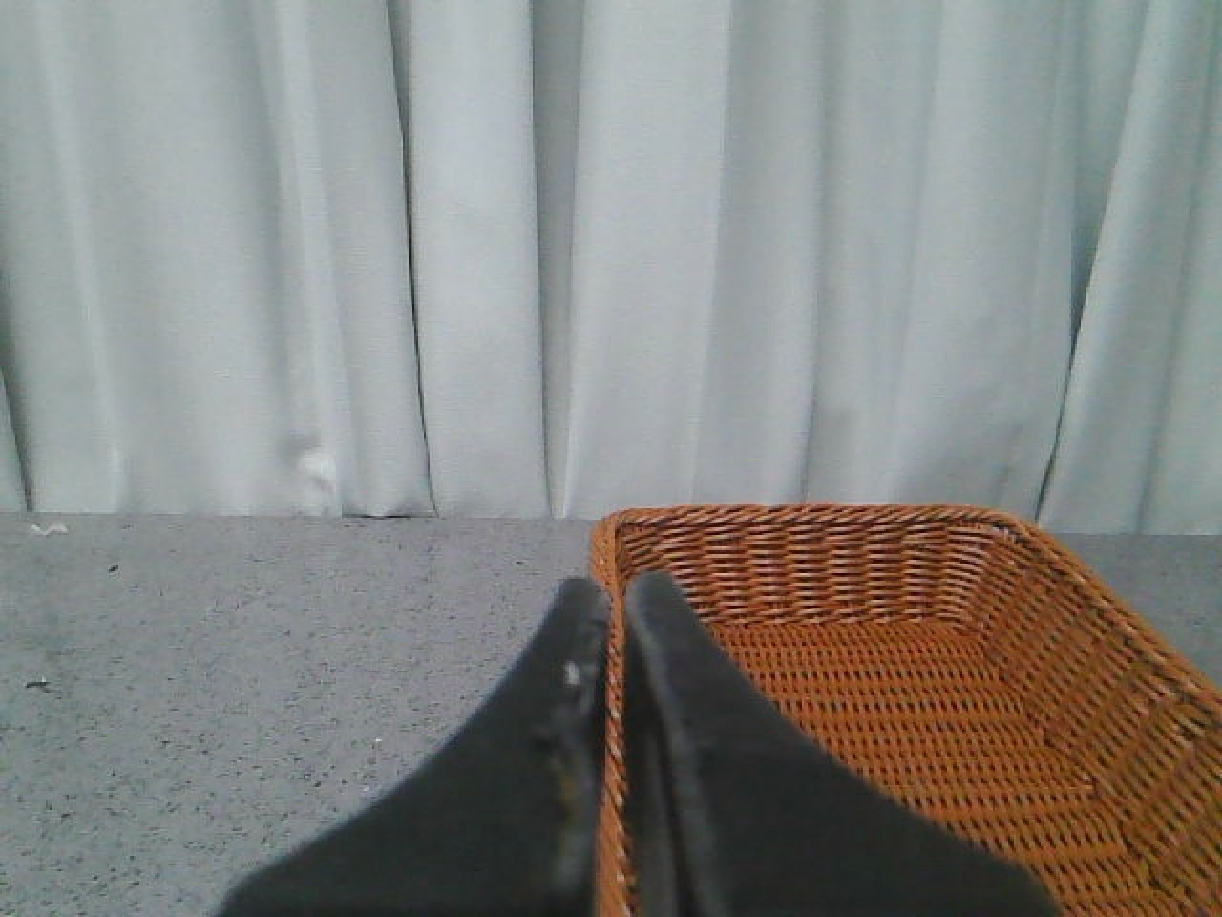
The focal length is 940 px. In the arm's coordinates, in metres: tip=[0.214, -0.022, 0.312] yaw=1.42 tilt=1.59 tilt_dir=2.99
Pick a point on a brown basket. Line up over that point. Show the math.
Brown basket: at (917, 648)
Spot straight below the gripper: below the image
Gap right in the image ≈ 0.180 m
Gap up in the image ≈ 0.326 m
Image right, in the arm's axes = (cos(yaw), sin(yaw)) = (cos(1.42), sin(1.42)) = (0.150, 0.989)
Image up, in the arm's axes = (-sin(yaw), cos(yaw)) = (-0.989, 0.150)
Move = gap right × image right + gap up × image up = 0.180 × (0.150, 0.989) + 0.326 × (-0.989, 0.150) = (-0.295, 0.227) m
Goal = tip + move = (0.214, -0.022) + (-0.295, 0.227) = (-0.081, 0.205) m
Distance to move = √((-0.295)² + 0.227²) = 0.372 m
Lined up already (within 0.02 m)? 0.372 ≥ 0.02, so no
